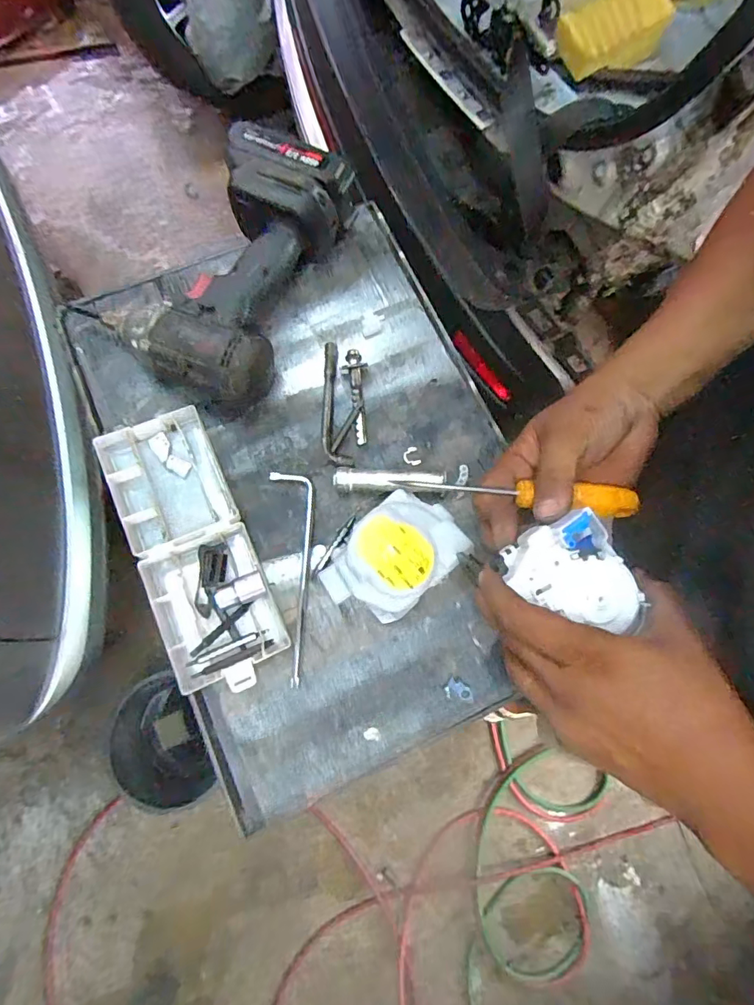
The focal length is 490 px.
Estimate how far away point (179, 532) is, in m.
0.385
